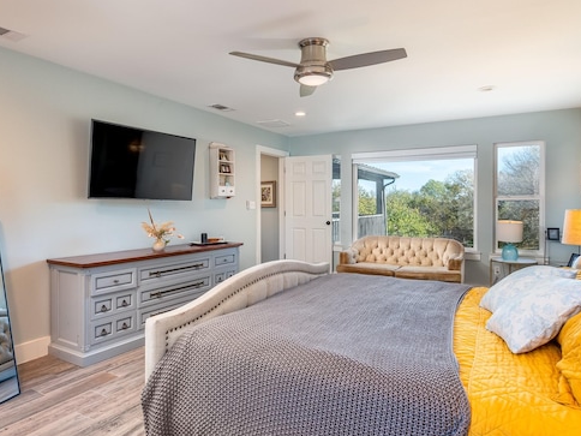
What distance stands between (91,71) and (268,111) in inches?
81.4

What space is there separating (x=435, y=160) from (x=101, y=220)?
4.49 meters

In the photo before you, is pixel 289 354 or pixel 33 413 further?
pixel 33 413

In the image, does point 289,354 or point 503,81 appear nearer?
point 289,354

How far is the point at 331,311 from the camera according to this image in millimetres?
2061

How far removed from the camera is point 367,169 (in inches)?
245

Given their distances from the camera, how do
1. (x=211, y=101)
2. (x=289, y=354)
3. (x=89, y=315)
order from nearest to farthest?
(x=289, y=354), (x=89, y=315), (x=211, y=101)

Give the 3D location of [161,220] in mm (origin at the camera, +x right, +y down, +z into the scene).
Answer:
(-1462, 28, 4343)

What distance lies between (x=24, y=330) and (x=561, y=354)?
11.9ft

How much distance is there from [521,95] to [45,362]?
5.27 meters

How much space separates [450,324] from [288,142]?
5.15 meters

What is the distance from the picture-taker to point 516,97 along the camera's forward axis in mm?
4346

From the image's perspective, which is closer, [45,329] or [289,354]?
[289,354]

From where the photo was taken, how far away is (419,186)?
19.2ft

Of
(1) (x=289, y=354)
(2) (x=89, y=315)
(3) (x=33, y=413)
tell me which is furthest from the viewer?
(2) (x=89, y=315)

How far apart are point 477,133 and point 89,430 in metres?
5.40

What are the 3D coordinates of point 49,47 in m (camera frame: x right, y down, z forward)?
(-1.85, -1.31, 2.95)

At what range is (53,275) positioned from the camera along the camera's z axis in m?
3.25

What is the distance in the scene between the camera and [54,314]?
10.6 ft

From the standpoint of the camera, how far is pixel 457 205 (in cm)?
558

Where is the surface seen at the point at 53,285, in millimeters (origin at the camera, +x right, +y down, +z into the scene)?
(-2029, 575, 3254)

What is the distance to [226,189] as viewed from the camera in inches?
200

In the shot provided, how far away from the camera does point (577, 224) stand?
9.70 ft
